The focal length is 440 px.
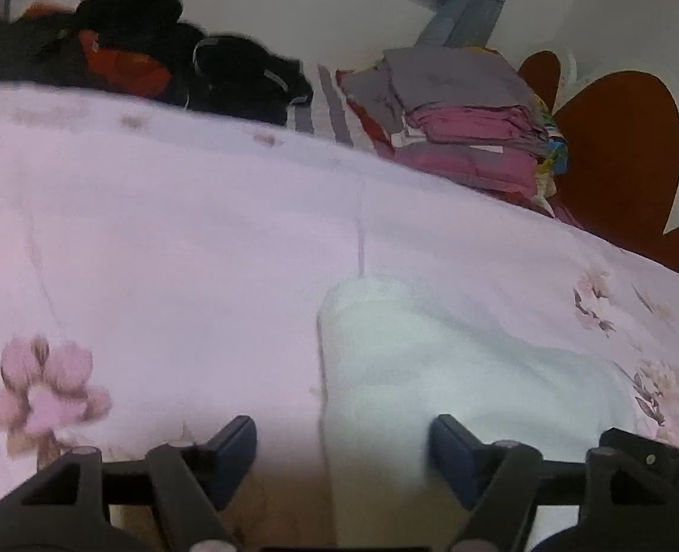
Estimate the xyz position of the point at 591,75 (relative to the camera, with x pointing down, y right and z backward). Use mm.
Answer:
(-690, 825, -1182)

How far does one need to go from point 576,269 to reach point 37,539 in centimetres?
41.8

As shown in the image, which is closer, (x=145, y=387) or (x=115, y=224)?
(x=145, y=387)

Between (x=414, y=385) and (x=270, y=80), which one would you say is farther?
(x=270, y=80)

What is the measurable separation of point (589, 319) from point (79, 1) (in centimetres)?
175.5

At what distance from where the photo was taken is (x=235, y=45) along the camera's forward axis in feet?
2.958

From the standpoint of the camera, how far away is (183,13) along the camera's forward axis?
51.48 inches

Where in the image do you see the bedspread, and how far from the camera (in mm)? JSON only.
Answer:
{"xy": [118, 273], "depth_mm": 174}

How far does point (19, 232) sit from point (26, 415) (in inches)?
3.71

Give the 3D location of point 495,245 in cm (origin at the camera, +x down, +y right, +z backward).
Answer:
(-2.5, 12.0, -32.6)

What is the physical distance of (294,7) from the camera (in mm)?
1381

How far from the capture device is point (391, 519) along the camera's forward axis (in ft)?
0.422

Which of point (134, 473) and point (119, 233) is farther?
point (119, 233)

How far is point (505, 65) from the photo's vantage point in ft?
4.244

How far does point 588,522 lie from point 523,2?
1.870m

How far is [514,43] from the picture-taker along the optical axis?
149.8 cm

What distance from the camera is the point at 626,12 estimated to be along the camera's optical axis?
111.3cm

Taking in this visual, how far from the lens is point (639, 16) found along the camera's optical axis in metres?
1.060
